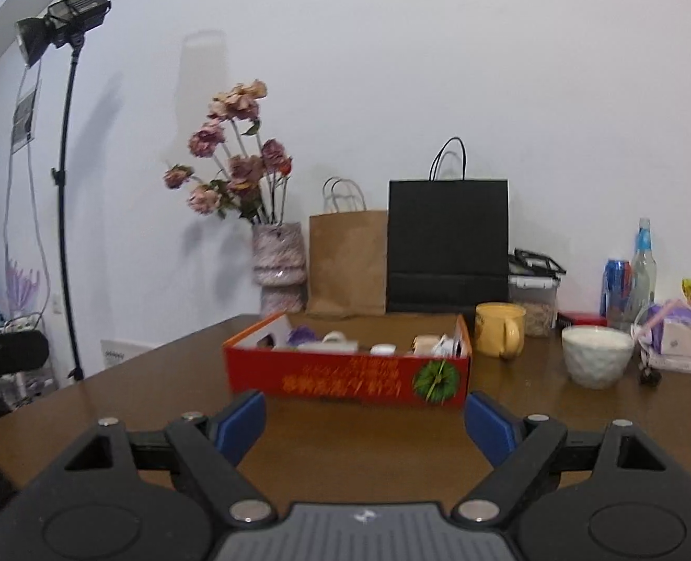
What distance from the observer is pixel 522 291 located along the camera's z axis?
0.740 metres

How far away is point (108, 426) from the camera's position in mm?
78

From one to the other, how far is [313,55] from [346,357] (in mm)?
847

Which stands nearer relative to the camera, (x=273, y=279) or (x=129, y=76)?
(x=273, y=279)

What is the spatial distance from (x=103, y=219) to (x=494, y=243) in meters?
1.343

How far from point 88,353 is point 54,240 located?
1.804 feet

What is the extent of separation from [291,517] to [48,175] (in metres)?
2.024

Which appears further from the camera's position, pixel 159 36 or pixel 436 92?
pixel 159 36

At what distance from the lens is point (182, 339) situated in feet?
2.608

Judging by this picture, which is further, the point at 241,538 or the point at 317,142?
the point at 317,142

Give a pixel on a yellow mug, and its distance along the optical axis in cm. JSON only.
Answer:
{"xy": [498, 328], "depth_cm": 63.2}

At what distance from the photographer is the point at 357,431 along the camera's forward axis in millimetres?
411

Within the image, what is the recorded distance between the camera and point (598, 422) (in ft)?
1.219

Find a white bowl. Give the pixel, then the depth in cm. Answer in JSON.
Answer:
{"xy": [597, 354], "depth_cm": 45.0}

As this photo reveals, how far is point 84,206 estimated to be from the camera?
130.7 cm

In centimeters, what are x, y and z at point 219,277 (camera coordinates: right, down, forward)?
(-37.4, -1.3, 111.3)

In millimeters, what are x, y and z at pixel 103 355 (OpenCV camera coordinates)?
(-1006, 292, 1366)

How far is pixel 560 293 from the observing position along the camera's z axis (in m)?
0.810

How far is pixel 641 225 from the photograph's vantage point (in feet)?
2.255
